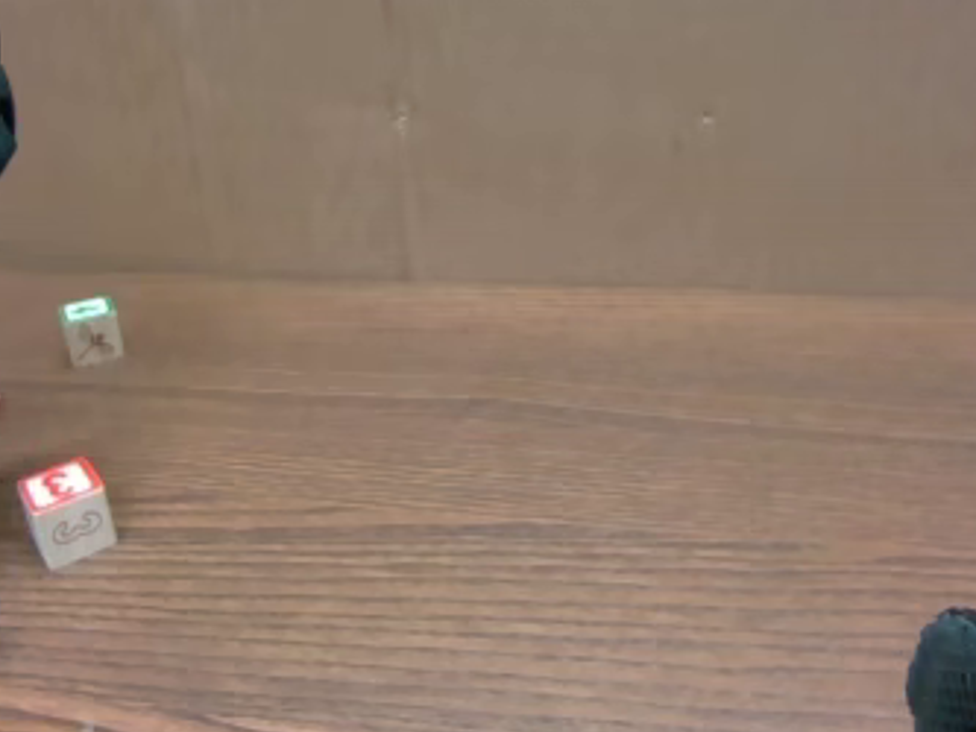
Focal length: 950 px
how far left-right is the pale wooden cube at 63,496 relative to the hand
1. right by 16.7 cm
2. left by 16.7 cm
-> 2. left by 16.7 cm
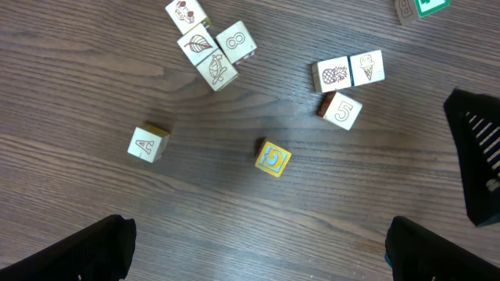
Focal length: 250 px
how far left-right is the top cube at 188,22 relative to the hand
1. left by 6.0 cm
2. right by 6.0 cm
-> 1. left by 6.0 cm
